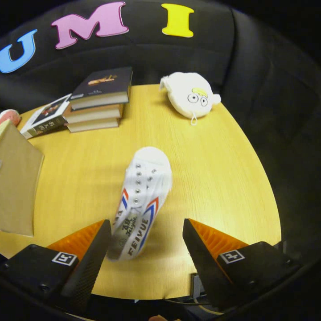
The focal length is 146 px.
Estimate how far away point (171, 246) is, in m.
0.226
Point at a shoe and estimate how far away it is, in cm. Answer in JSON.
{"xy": [141, 203], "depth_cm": 23.4}
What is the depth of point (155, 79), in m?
0.646
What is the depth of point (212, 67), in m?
0.573
